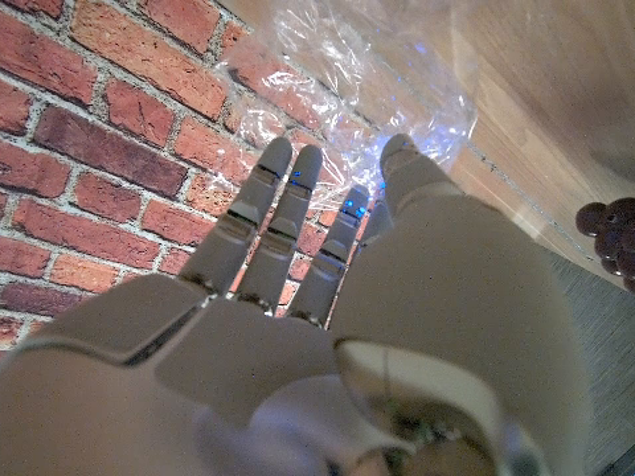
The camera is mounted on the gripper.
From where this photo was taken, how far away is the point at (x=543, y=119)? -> Estimated at 18.3cm.
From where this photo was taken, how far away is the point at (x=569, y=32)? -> Estimated at 11.2cm.
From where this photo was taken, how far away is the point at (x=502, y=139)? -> Estimated at 25.1cm.
